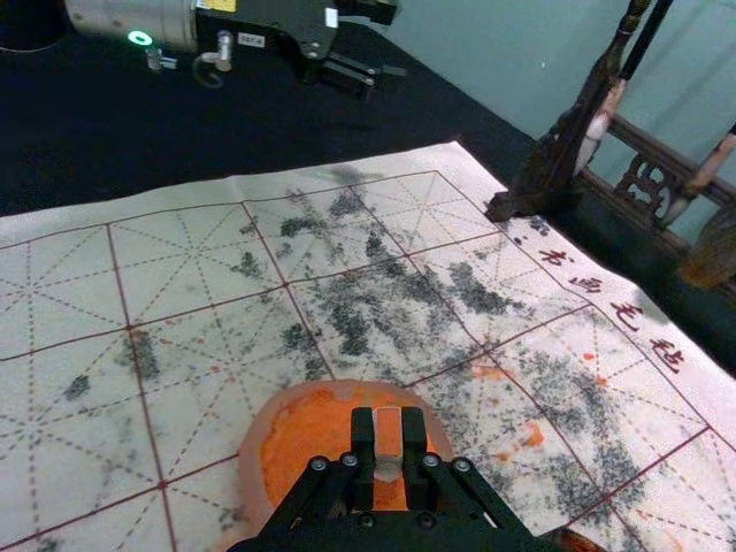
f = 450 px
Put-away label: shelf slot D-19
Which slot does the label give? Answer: The label gives shelf slot D-19.
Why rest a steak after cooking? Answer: Resting helps the meat keep more of its juices when it is cut.
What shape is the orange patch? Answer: It is roughly round.
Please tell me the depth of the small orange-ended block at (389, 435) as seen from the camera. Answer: 14.7 cm
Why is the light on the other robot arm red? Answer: The light on that arm is actually green.
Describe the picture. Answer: A gripper holds a small block over a round orange patch on a stained, gridded calligraphy mat, with brushes hanging on a dark rack and another robot arm behind.
